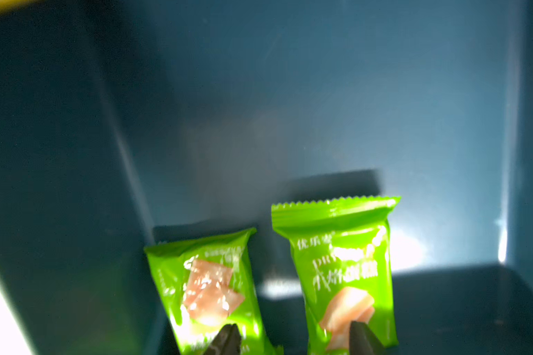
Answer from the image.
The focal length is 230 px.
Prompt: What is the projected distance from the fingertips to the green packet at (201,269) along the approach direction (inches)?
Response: approx. 0.8 inches

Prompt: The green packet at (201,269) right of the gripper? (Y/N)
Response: N

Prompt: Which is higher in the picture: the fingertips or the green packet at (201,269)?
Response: the green packet at (201,269)

